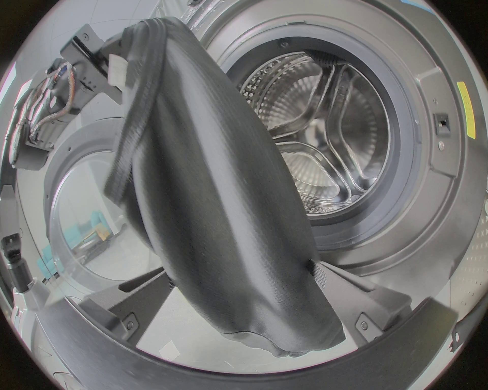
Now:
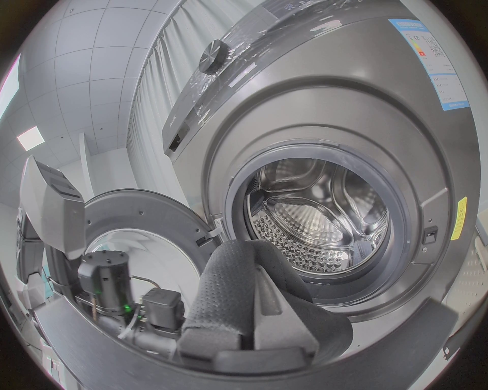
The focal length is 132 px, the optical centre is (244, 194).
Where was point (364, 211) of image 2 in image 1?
[363, 164]
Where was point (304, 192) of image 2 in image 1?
[297, 138]
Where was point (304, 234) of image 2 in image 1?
[297, 187]
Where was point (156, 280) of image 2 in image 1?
hidden
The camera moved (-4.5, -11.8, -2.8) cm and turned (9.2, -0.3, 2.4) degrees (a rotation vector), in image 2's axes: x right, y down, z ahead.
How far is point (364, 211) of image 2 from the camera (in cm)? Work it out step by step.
Match in image 1: (363, 164)
Lens distortion: too large to triangulate
Depth by eye ≈ 34.2 cm
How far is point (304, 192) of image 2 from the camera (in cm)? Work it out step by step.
Match in image 1: (297, 138)
Lens distortion: too large to triangulate
Depth by eye ≈ 45.3 cm
